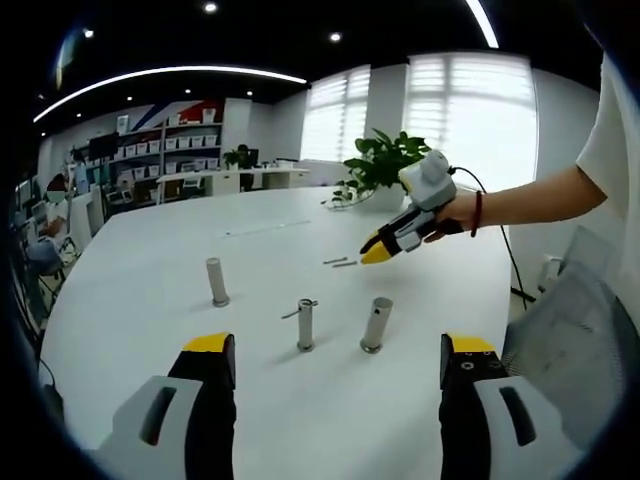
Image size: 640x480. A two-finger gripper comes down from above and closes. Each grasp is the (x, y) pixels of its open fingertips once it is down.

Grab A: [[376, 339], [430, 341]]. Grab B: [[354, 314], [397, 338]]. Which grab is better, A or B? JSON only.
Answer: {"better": "B", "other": "slips"}

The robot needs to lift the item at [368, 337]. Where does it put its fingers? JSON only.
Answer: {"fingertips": [[368, 307], [385, 345]]}

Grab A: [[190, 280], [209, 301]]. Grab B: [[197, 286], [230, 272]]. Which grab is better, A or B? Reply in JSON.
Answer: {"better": "B", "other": "misses"}

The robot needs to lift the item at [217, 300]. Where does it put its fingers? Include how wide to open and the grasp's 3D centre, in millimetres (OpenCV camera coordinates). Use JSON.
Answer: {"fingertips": [[207, 288], [225, 274]], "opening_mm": 40, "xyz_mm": [-155, 50, 245]}

